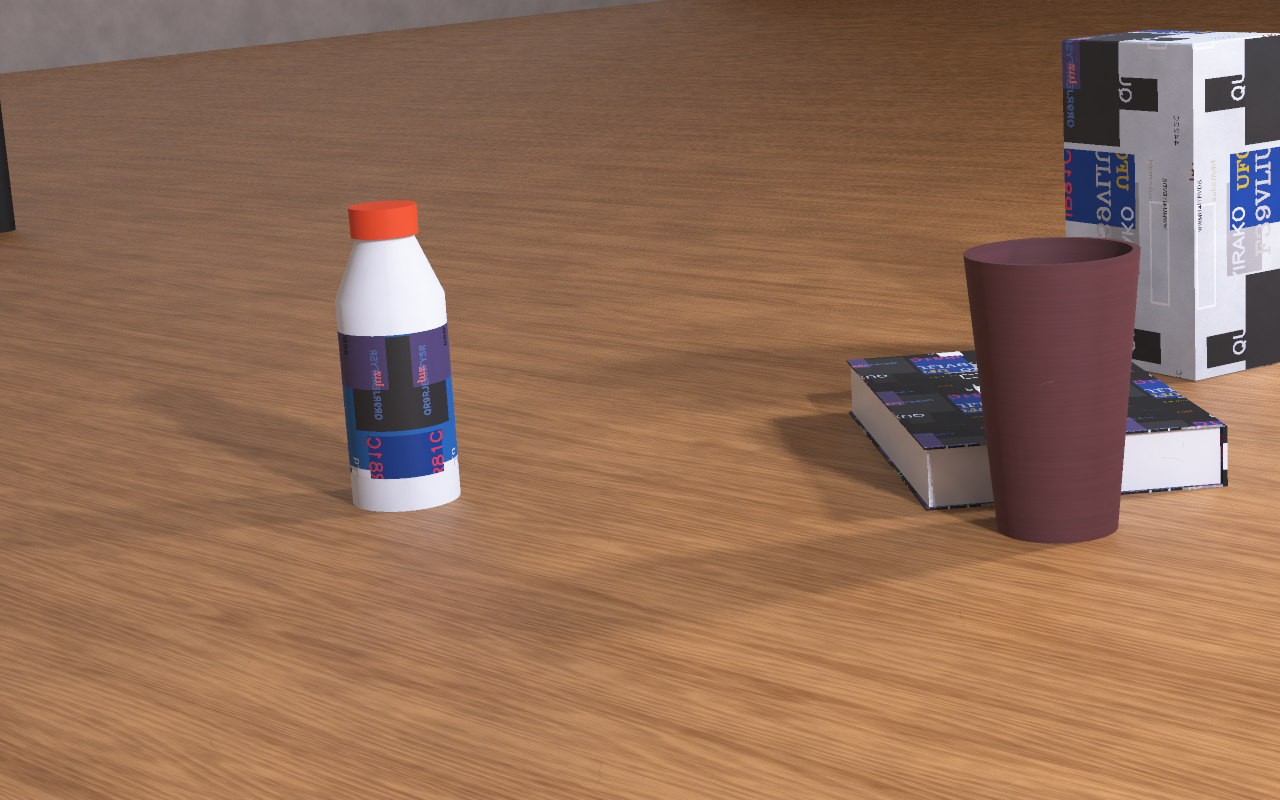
distance from the cup at <1054, 379> to the spot at <1073, 141> is roughly 14.3 inches
The distance from the camera to the box at <1182, 187> comes out to 45.6 inches.
Of the spot at <430, 172> and the bottle at <395, 365>, the camera is farther from the spot at <430, 172>.
As far as I can tell, the spot at <809, 132> is 95.9 inches from the camera.
The distance from the spot at <1030, 485> to the box at <1182, 187> is 12.3 inches.
In camera coordinates, the cup at <1054, 379> has a depth of 35.0 inches.
